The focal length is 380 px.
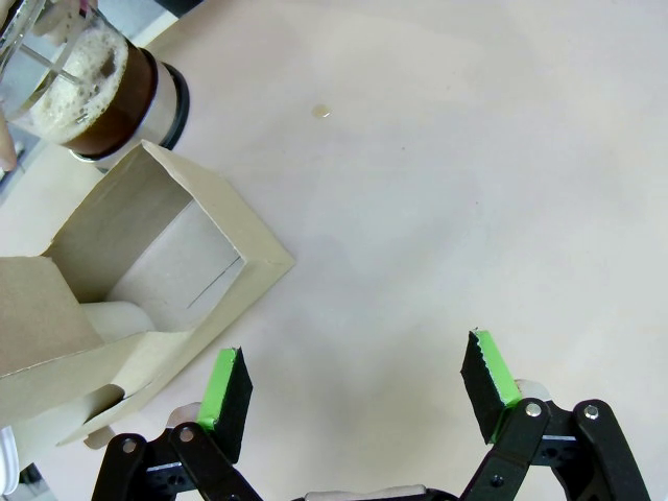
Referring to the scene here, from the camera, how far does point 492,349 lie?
11.4 cm

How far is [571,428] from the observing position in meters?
0.079

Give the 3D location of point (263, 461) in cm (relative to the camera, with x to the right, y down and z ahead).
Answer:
(-5.0, 14.8, 24.1)

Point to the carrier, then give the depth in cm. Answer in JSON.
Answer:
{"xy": [135, 302], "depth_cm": 26.0}

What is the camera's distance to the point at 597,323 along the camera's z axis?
0.696ft

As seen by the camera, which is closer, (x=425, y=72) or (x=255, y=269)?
(x=255, y=269)

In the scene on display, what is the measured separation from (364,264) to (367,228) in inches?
0.91

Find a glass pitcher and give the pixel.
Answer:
[152,99]

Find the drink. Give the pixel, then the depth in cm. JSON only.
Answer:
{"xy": [99, 111], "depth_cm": 18.7}

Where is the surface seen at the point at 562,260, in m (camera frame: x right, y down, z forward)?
(0.151, 0.003, 0.219)

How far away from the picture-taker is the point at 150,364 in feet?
0.628

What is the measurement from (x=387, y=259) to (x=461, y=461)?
0.149m

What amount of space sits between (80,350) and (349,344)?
15.8 cm

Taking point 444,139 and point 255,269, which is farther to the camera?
point 444,139

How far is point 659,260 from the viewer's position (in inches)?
8.09

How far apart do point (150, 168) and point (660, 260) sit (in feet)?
1.143

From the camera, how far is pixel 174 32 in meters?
0.269

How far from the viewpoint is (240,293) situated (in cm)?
20.3

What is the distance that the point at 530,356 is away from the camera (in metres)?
0.219

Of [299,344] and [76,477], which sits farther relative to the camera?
[76,477]
